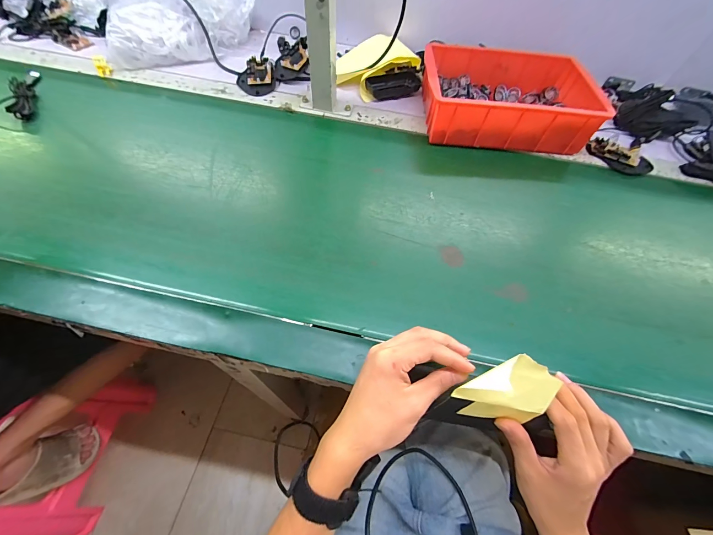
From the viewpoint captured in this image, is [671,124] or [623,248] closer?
[623,248]

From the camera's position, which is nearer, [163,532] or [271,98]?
[271,98]

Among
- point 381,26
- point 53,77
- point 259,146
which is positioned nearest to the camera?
point 259,146

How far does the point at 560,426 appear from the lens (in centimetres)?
29.6

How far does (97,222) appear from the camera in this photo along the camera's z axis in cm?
41.9

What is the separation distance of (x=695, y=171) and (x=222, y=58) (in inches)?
37.05

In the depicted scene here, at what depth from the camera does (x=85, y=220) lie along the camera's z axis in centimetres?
42.1

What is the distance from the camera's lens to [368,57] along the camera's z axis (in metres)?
0.655

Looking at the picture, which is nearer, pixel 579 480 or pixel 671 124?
pixel 579 480

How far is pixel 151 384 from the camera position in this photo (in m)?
0.952

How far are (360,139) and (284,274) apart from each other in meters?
0.300

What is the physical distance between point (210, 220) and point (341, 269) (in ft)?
0.642

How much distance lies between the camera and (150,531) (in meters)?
0.839

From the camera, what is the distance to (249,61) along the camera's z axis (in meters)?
0.620

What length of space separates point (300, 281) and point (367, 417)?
0.184m

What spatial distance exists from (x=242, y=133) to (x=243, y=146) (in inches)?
1.35

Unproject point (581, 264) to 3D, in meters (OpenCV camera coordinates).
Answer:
(0.305, -0.004, 0.416)

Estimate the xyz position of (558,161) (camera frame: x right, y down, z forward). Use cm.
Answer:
(36.6, -19.2, 55.4)

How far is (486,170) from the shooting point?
54.2cm

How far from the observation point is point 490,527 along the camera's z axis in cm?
37.2

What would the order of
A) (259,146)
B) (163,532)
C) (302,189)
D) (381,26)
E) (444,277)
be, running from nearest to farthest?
(444,277) < (302,189) < (259,146) < (381,26) < (163,532)

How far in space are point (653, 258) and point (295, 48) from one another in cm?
72.4

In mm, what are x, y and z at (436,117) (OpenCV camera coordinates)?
(132, -248, 507)
